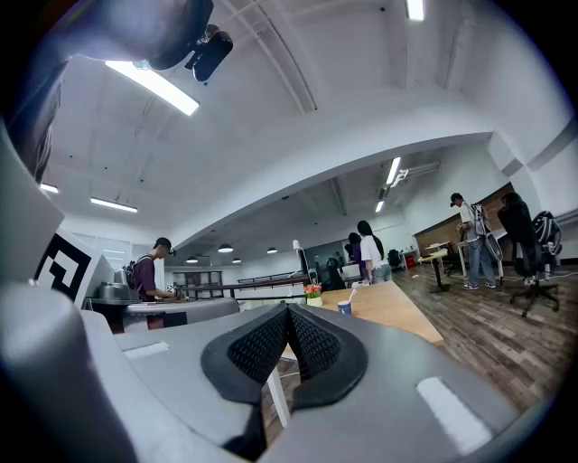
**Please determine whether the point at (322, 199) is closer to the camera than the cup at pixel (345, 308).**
No.

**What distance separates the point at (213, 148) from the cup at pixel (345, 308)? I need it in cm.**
308.0 centimeters.

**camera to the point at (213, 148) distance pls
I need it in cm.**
218.1 centimeters.

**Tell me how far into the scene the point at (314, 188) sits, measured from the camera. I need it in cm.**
413.3 centimeters.

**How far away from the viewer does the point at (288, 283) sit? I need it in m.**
1.556 meters.

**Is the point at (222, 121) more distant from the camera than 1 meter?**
Yes.

